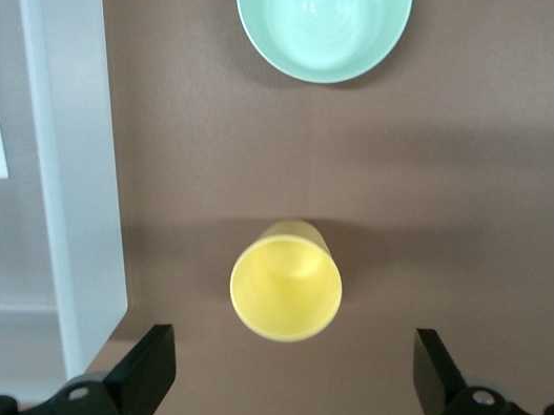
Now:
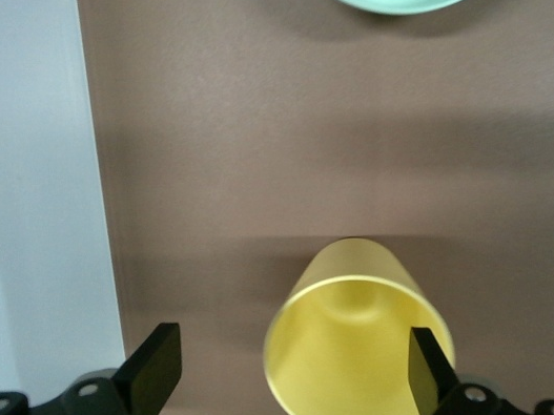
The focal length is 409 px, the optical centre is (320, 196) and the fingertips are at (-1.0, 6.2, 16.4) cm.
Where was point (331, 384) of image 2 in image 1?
[271, 308]
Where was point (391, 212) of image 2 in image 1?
[318, 203]
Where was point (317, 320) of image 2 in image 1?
[264, 272]
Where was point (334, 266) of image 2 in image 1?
[275, 232]
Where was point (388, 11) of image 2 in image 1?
[314, 79]
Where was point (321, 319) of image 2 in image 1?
[266, 272]
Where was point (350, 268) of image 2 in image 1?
[285, 232]
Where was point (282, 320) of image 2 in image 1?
[240, 267]
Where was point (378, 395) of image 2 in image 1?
[302, 315]
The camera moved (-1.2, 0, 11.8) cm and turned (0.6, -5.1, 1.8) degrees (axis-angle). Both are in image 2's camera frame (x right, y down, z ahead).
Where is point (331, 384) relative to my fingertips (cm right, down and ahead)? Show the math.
Match in image 1: (271, 308)
Lens distortion: small
Corrected for the turn = (271, 308) rotated by (-0.6, 5.1, -1.8) degrees = (311, 313)
Disparity in y = 313 − 384 = -71 px
Pixels from centre = 313 − 196 = 117 px
Depth = (focal length × move down − pixels from centre × move ahead) / disparity = (409 × 0 − 117 × 11.8) / (-71) = (0 − 1380.6) / (-71) = -1380.6 / (-71) = 19.4 cm
Right of the camera = (x − centre x) × depth / focal length = (331 − 320) × 19.4 / 409 = 0.5 cm
Down from the camera = (y − centre y) × depth / focal length = (384 − 196) × 19.4 / 409 = 8.9 cm
Offset = (right, down, depth) − fingertips = (0.5, 8.9, 19.4) − (-1.0, 6.2, 16.4) = (1.5, 2.7, 3.0) cm
Between the fingers? no
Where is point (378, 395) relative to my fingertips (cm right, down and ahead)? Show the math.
Match in image 1: (302, 315)
Lens distortion: small
Corrected for the turn = (302, 315) rotated by (-0.6, 5.1, -1.8) degrees = (342, 320)
Disparity in y = 320 − 395 = -75 px
Pixels from centre = 320 − 196 = 124 px
Depth = (focal length × move down − pixels from centre × move ahead) / disparity = (409 × 0 − 124 × 11.8) / (-75) = (0 − 1463.2) / (-75) = -1463.2 / (-75) = 19.5 cm
Right of the camera = (x − centre x) × depth / focal length = (378 − 320) × 19.5 / 409 = 2.8 cm
Down from the camera = (y − centre y) × depth / focal length = (395 − 196) × 19.5 / 409 = 9.5 cm
Offset = (right, down, depth) − fingertips = (2.8, 9.5, 19.5) − (-1.0, 6.2, 16.4) = (3.8, 3.3, 3.1) cm
Between the fingers? no
